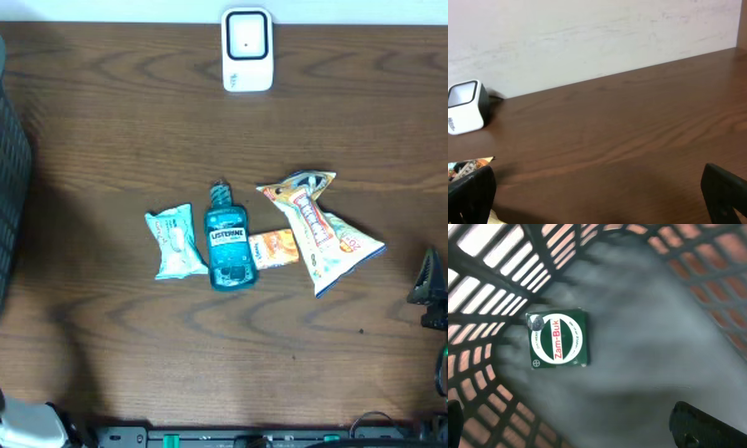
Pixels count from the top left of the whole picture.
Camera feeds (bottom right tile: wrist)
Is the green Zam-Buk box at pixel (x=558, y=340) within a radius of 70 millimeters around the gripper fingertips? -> no
